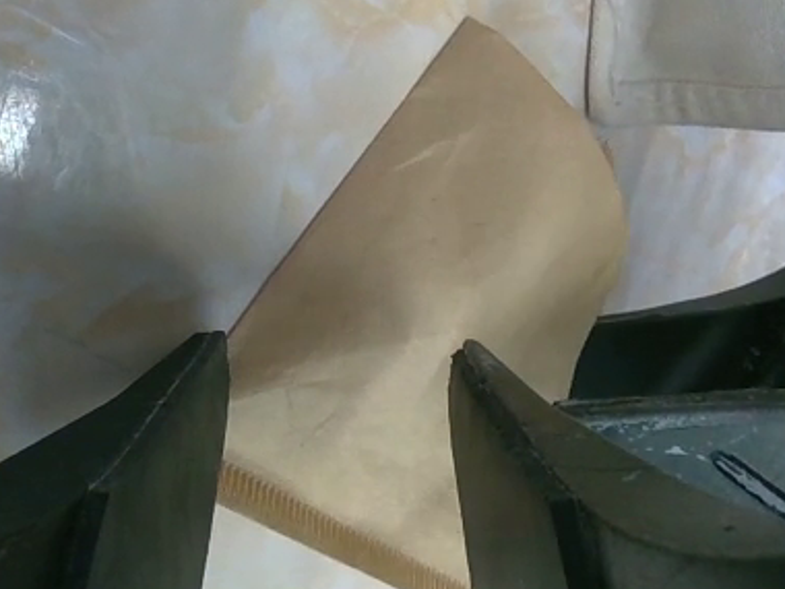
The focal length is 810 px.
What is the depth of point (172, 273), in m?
0.142
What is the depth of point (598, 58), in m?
0.216
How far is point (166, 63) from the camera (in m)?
0.131
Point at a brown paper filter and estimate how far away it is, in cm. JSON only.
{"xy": [474, 226], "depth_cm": 19.0}
